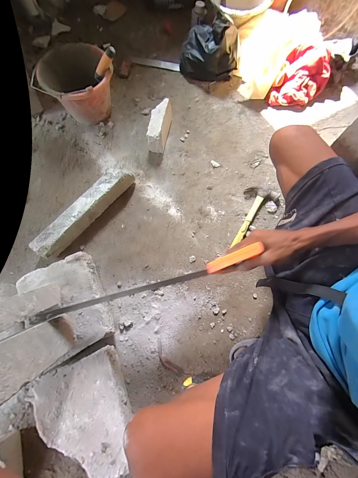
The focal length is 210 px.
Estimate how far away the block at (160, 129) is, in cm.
78.9
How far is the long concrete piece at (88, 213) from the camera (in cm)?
69.2
